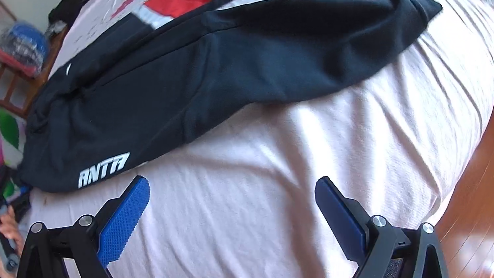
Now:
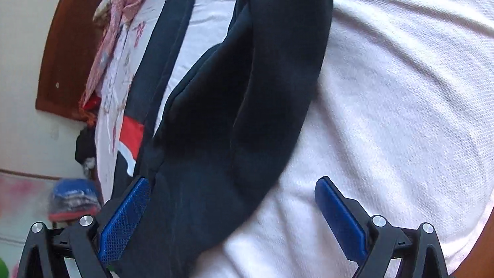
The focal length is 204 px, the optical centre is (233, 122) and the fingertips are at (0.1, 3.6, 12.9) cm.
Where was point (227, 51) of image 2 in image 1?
[359, 5]
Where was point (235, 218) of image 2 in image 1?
[318, 89]
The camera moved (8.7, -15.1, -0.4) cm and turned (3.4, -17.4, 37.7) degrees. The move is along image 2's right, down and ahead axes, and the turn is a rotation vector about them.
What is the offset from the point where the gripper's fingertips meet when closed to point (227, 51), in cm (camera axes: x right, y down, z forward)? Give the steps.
In image 1: (359, 5)
Lens distortion: too large to triangulate
Depth ≈ 13.5 cm
Right of the camera ≈ -0.4 cm
Down from the camera ≈ -4.9 cm
Offset = (right, down, depth) − fingertips = (-0.4, -4.9, 13.5) − (0.1, 3.6, 12.9) = (-0.5, -8.5, 0.6) cm
Between the fingers? no
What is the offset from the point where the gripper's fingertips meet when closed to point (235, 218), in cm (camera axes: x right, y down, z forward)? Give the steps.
In image 1: (318, 89)
Lens distortion: too large to triangulate
Depth ≈ 14.9 cm
Right of the camera ≈ 0.1 cm
Down from the camera ≈ 7.6 cm
Offset = (right, down, depth) − fingertips = (0.1, 7.6, 14.9) − (0.1, 3.6, 12.9) = (0.0, 4.0, 2.0) cm
Between the fingers? no
